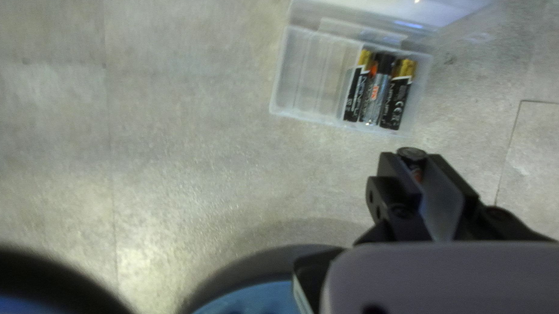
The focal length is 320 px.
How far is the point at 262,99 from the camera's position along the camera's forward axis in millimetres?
234

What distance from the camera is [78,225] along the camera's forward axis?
25.1 cm

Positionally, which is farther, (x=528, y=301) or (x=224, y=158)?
(x=224, y=158)

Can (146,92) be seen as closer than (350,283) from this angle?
No

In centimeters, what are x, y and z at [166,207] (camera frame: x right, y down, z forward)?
(-8.9, 4.0, 25.1)

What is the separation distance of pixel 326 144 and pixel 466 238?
0.141 meters

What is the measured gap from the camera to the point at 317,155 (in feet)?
0.810

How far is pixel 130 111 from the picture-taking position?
0.231 m

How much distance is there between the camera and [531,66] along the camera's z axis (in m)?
0.238

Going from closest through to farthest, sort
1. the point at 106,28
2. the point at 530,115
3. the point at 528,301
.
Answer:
1. the point at 528,301
2. the point at 106,28
3. the point at 530,115

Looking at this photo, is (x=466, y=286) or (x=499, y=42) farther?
(x=499, y=42)

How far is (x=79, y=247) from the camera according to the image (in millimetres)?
256

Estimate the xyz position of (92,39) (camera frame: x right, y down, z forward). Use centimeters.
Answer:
(-12.9, -8.1, 21.7)

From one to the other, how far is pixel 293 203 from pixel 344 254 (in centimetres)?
17.7

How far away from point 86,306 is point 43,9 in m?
0.234

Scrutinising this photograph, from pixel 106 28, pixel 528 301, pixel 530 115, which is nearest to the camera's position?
pixel 528 301

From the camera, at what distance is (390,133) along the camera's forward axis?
0.807 feet

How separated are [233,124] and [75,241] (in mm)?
161

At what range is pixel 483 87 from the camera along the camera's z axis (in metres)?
0.240

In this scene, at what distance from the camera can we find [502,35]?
9.11 inches

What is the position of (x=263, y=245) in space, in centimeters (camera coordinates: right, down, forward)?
(-1.4, 7.4, 26.4)

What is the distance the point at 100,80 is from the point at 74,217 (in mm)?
110

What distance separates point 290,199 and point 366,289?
18.7 centimetres
